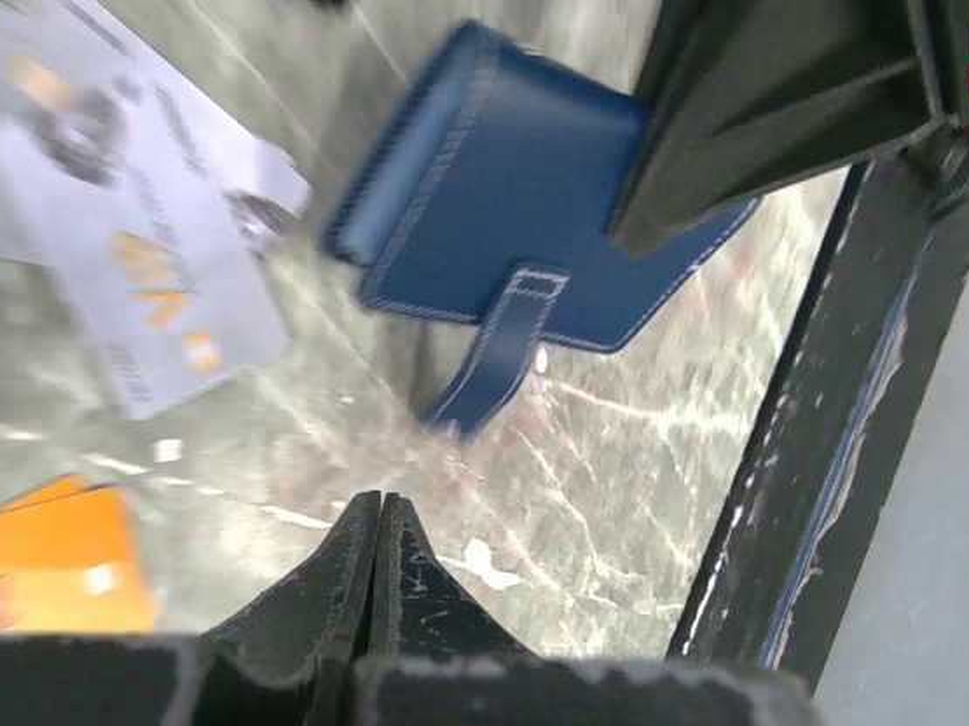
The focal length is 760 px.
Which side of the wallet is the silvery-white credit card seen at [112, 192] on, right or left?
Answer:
left
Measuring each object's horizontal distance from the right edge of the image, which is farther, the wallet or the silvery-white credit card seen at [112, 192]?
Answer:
the silvery-white credit card
